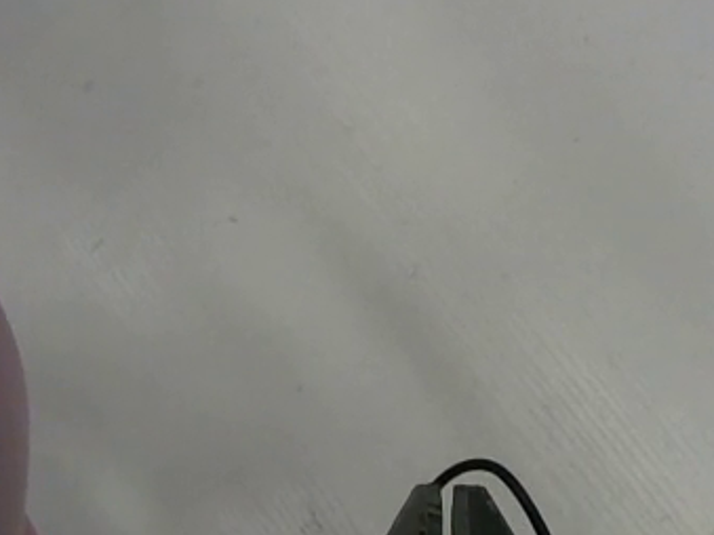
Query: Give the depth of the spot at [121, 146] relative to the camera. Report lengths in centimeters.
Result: 36.5
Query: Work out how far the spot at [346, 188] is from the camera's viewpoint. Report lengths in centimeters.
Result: 35.0
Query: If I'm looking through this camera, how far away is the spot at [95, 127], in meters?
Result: 0.368
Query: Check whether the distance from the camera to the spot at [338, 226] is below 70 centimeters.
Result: Yes
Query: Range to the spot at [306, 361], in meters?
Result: 0.339
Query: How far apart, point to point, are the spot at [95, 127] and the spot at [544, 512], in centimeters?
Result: 24.4
